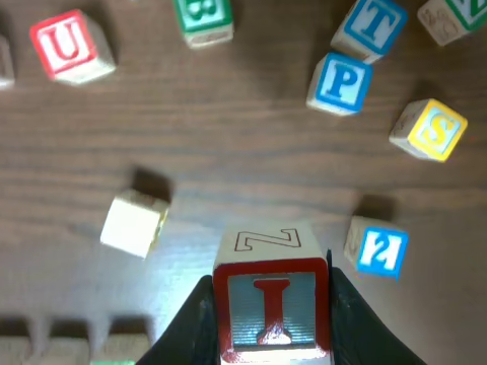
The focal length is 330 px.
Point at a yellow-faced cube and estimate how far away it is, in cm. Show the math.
Position in the image: (138, 211)
Endpoints: (124, 250), (144, 195)
Span in pixels = sqrt((144 - 124)**2 + (250 - 195)**2) = 59 px
Physical span ~ 3.7 cm
Depth = focal length * physical span / span in pixels = 330 * 3.7 / 59 = 20.7 cm
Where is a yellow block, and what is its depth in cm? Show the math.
Position in the image: (440, 126)
Endpoints: (424, 152), (451, 109)
Span in pixels = sqrt((451 - 424)**2 + (152 - 109)**2) = 51 px
Physical span ~ 3.1 cm
Depth = focal length * physical span / span in pixels = 330 * 3.1 / 51 = 20.1 cm
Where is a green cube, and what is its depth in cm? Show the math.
Position in the image: (203, 28)
Endpoints: (180, 23), (232, 23)
Span in pixels = 232 - 180 = 52 px
Physical span ~ 3.0 cm
Depth = focal length * physical span / span in pixels = 330 * 3.0 / 52 = 19.0 cm
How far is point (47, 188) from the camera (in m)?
0.227
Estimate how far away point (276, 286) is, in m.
0.086
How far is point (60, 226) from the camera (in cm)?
23.1
